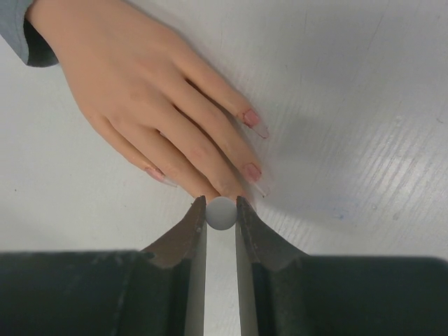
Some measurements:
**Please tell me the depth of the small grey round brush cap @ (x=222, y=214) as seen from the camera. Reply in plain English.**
That's 13.2 centimeters.

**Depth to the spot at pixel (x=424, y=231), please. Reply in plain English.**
Looks like 14.6 centimeters.

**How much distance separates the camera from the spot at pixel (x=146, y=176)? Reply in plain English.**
20.8 centimeters.

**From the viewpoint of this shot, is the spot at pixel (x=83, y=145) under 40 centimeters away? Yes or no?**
Yes

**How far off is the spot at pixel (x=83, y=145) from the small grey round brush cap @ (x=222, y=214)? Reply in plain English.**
Somewhere around 15.5 centimeters.

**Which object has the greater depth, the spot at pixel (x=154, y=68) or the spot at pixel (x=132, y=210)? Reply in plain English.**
The spot at pixel (x=132, y=210) is further.

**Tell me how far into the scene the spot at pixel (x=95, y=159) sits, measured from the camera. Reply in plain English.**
Roughly 22.3 centimeters.

